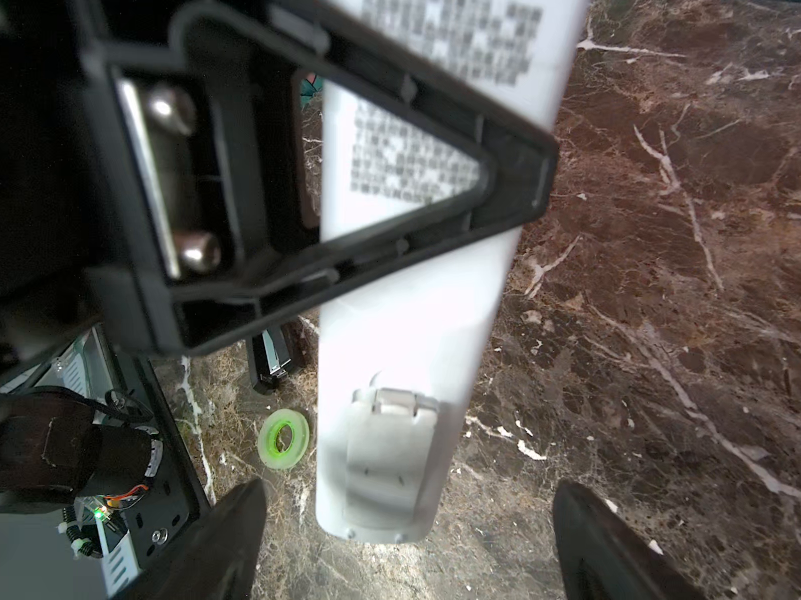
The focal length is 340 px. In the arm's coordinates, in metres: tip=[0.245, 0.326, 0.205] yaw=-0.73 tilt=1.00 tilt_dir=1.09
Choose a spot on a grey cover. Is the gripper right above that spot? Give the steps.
Grey cover: at (386, 456)
Spot straight below the gripper: (428, 502)
Offset right in the image ≈ -0.006 m
Offset up in the image ≈ 0.012 m
Image right, in the arm's axes = (cos(yaw), sin(yaw)) = (cos(-0.73), sin(-0.73)) = (0.745, -0.667)
Image up, in the arm's axes = (-sin(yaw), cos(yaw)) = (0.667, 0.745)
Move = offset right × image right + offset up × image up = -0.006 × (0.745, -0.667) + 0.012 × (0.667, 0.745) = (0.004, 0.013) m
Target = tip + move = (0.245, 0.326) + (0.004, 0.013) = (0.249, 0.339) m
Distance to move = √(0.004² + 0.013²) = 0.014 m
Lined up (within 0.02 m)? 0.014 < 0.02, so yes
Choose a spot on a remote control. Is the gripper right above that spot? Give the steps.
Remote control: at (413, 332)
Spot straight below the gripper: (428, 502)
Offset right in the image ≈ 0.012 m, after correcting for the viewing angle (in raw pixels, the point is left of the landing spot)
Offset up in the image ≈ 0.036 m
Image right, in the arm's axes = (cos(yaw), sin(yaw)) = (cos(-0.73), sin(-0.73)) = (0.745, -0.667)
Image up, in the arm's axes = (-sin(yaw), cos(yaw)) = (0.667, 0.745)
Move = offset right × image right + offset up × image up = 0.012 × (0.745, -0.667) + 0.036 × (0.667, 0.745) = (0.033, 0.019) m
Target = tip + move = (0.245, 0.326) + (0.033, 0.019) = (0.278, 0.345) m
Distance to move = √(0.033² + 0.019²) = 0.038 m
Lined up (within 0.02 m)? 0.038 ≥ 0.02, so no
